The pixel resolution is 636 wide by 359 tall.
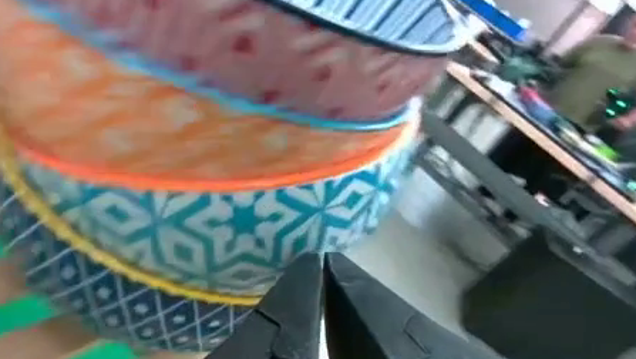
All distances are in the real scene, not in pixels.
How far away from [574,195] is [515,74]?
2.277 ft

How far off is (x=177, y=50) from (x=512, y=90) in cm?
271.0

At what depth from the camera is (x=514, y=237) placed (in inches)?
103.91

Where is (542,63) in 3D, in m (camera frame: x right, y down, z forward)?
(1.197, -0.618, 2.587)

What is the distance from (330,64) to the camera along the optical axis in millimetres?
85

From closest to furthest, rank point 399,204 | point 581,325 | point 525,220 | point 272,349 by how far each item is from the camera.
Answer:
point 272,349
point 581,325
point 525,220
point 399,204

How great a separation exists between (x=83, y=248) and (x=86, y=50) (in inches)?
1.83

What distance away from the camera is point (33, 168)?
0.10 m

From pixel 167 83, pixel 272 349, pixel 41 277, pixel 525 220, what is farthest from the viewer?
pixel 525 220

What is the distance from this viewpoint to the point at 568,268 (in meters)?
1.98

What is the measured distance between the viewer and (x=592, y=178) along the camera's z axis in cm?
221.9

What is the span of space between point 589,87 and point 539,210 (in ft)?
2.46

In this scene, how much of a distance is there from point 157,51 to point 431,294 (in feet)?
7.57

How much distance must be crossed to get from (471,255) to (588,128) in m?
0.93

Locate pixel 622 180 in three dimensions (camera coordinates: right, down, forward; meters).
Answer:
(1.534, 0.006, 2.438)

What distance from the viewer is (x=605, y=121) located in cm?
259.6

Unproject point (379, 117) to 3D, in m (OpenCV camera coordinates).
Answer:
(0.013, -0.013, 0.100)

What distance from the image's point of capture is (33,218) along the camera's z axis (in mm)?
105

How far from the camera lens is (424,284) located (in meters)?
2.28

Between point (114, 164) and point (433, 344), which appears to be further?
point (114, 164)

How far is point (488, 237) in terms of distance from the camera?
9.310ft

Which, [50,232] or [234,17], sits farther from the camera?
[50,232]

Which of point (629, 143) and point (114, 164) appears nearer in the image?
point (114, 164)
